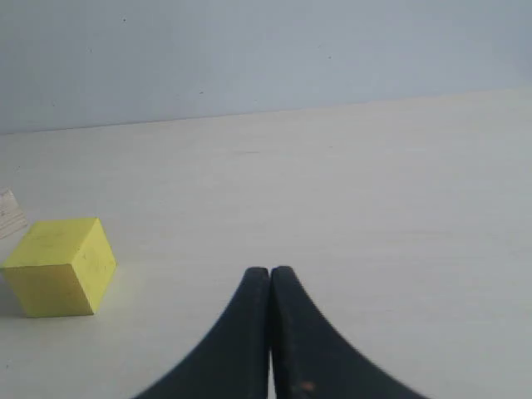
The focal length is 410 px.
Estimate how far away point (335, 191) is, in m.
0.46
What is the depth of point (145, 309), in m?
0.35
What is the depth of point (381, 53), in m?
0.62
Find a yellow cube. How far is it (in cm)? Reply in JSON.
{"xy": [61, 265], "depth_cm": 32.0}
